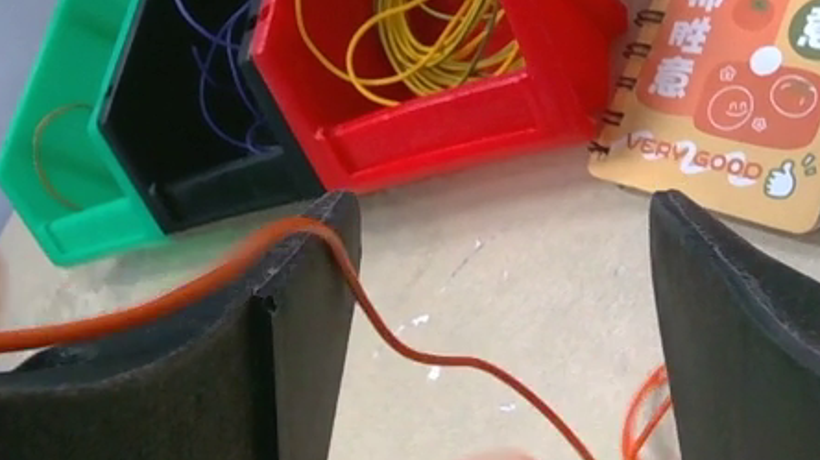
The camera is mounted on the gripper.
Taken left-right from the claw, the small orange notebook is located 76 mm to the right.
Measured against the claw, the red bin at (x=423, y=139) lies left.
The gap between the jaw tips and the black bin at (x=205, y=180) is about 249 mm.
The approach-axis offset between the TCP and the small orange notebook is 88 mm.
